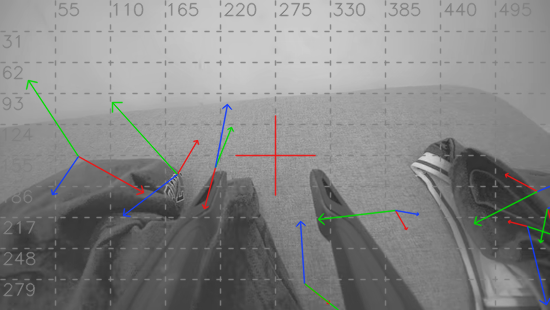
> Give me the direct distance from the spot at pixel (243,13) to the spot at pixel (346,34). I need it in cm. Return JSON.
{"result_cm": 19.9}
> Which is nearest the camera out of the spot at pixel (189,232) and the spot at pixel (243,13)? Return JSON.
{"result": "spot at pixel (189,232)"}
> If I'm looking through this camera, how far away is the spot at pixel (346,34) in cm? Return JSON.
{"result_cm": 40.1}
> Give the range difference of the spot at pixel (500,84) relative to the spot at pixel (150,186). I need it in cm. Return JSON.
{"result_cm": 33.0}
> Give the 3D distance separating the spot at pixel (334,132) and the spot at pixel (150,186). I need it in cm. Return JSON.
{"result_cm": 19.4}
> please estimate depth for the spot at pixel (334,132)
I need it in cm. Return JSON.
{"result_cm": 24.6}
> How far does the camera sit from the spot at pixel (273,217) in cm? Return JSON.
{"result_cm": 17.9}
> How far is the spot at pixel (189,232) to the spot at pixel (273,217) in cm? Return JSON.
{"result_cm": 11.0}
